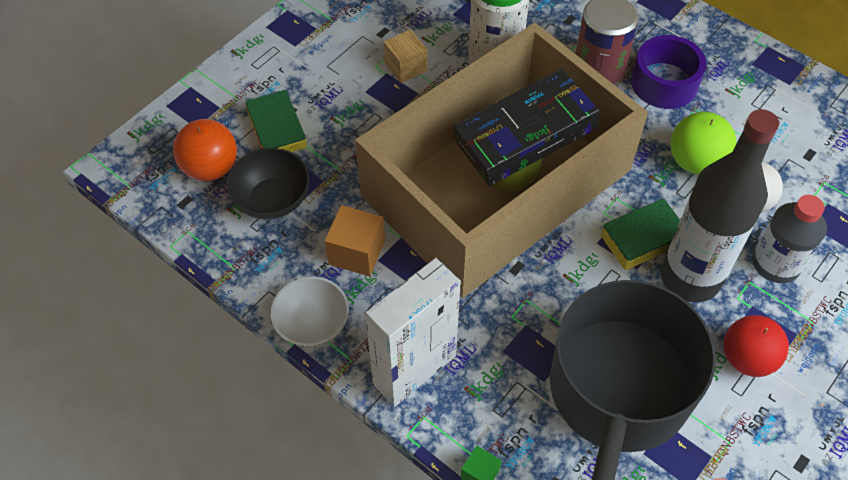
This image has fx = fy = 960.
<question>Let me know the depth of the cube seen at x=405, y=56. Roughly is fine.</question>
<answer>About 1.3 m</answer>
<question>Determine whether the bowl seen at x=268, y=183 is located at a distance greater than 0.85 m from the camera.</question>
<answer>Yep</answer>
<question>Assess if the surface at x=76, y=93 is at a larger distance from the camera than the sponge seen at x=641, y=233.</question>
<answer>Yep</answer>
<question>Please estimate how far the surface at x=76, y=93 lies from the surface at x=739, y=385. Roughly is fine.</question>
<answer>About 1.8 m</answer>
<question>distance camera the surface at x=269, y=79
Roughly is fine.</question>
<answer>About 1.4 m</answer>
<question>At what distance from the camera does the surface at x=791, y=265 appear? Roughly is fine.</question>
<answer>About 1.1 m</answer>
